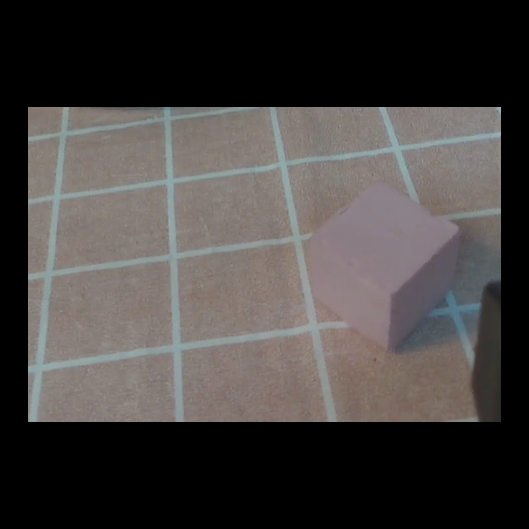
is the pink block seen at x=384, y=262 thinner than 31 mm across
Nope
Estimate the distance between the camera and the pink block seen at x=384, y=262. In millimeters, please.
238 mm
